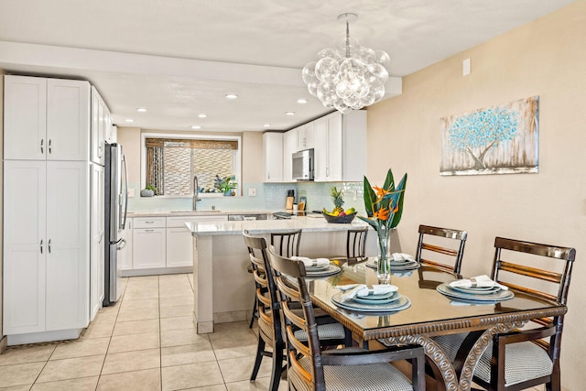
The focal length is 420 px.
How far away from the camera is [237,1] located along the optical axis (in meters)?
2.51

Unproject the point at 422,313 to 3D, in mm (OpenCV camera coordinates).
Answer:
(542, 494, 1774)

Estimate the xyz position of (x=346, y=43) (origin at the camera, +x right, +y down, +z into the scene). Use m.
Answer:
(0.33, -0.92, 2.57)

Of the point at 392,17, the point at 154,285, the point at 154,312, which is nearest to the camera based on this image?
the point at 392,17

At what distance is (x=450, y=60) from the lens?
11.7ft

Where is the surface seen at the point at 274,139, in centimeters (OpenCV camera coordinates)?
(-31, -91, 692)

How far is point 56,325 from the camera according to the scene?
3.45 meters

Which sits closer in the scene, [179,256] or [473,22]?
[473,22]

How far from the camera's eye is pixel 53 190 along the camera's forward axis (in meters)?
3.43

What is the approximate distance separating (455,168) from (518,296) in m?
1.64

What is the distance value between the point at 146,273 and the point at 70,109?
3.19 m

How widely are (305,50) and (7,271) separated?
2912 mm

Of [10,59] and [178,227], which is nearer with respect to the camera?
[10,59]

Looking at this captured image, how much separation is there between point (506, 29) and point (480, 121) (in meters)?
0.65

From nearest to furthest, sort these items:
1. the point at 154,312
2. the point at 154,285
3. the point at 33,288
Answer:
the point at 33,288 → the point at 154,312 → the point at 154,285

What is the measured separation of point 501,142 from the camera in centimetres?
303

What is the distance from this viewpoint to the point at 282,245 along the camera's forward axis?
153 inches

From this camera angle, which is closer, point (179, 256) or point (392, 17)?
point (392, 17)

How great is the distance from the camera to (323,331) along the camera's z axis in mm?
2328

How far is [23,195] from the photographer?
3.35m

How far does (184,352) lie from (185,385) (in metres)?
0.58

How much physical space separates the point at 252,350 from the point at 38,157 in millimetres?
2275

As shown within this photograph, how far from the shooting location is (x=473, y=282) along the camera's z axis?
2.11 m
